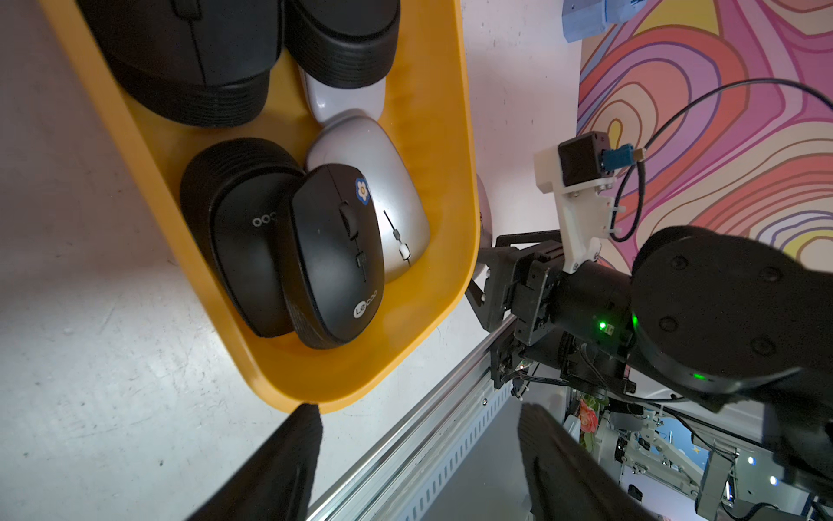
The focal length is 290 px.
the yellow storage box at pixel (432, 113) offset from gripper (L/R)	1.1 centimeters right
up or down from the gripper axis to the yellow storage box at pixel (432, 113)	up
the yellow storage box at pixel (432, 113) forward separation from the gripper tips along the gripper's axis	15.6 centimeters
